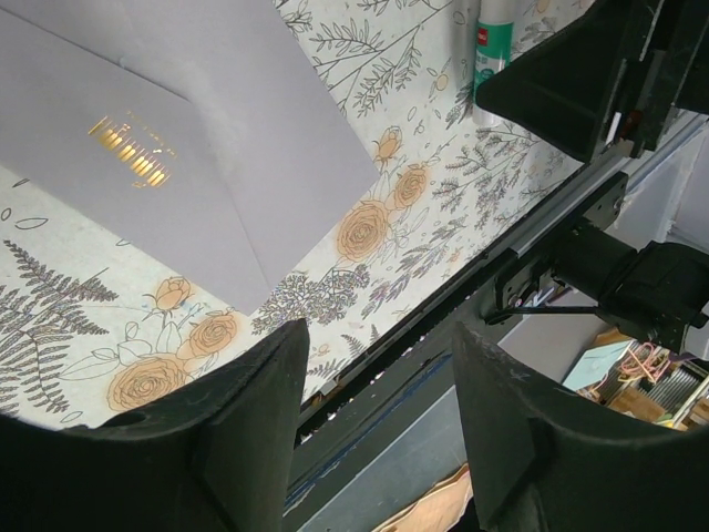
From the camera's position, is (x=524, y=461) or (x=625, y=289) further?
(x=625, y=289)

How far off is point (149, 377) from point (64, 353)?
46 mm

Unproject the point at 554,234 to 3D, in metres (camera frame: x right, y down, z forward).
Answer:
(0.196, -0.031, 0.453)

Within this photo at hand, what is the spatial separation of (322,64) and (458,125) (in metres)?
0.111

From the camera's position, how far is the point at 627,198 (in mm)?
531

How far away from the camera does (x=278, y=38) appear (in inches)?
7.92

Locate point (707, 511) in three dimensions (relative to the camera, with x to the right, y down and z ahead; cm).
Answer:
(2.7, 1.9, 3.4)

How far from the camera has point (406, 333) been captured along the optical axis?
15.59 inches

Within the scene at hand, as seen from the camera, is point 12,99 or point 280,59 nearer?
point 12,99

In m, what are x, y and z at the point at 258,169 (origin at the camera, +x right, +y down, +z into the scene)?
(-0.044, -0.045, 0.226)

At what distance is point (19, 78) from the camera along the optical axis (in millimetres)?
158

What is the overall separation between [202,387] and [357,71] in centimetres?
18.6

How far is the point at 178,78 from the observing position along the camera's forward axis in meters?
0.186

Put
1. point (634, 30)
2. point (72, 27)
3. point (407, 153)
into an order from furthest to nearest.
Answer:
point (407, 153) > point (634, 30) > point (72, 27)

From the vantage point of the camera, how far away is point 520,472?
0.231 feet

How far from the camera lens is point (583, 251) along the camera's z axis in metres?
0.447

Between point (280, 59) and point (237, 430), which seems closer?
point (237, 430)

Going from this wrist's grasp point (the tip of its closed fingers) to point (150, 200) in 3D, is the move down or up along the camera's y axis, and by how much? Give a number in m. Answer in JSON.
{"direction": "up", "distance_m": 0.048}

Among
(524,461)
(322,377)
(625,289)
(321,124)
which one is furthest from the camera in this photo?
(625,289)

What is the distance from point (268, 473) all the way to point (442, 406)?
1.455 ft

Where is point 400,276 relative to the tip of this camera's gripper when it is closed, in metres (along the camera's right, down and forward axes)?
(0.027, -0.013, 0.196)

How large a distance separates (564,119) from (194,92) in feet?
0.578

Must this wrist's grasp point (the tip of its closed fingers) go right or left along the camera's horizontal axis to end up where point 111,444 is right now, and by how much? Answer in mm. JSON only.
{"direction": "left", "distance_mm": 29}

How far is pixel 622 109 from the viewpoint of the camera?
21.5 cm

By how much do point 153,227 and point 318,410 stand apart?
222 mm

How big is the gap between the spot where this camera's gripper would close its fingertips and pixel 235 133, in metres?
0.115

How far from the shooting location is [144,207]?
0.203 m
